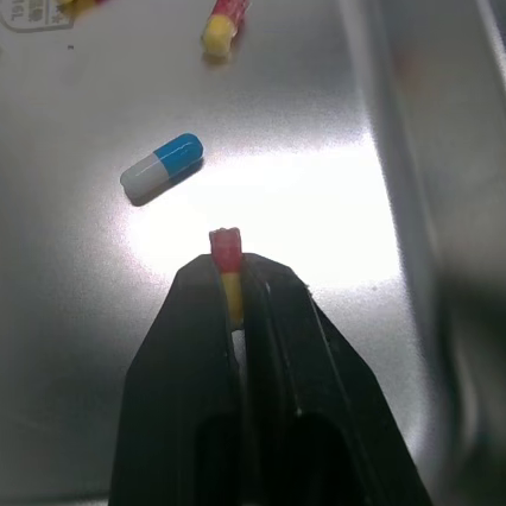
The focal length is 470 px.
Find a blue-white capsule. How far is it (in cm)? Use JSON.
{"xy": [160, 166], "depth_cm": 10.9}
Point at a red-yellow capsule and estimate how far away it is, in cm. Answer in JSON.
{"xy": [226, 253], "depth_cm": 10.1}
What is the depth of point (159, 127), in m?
0.116
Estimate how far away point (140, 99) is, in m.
0.119
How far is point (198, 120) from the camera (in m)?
0.116
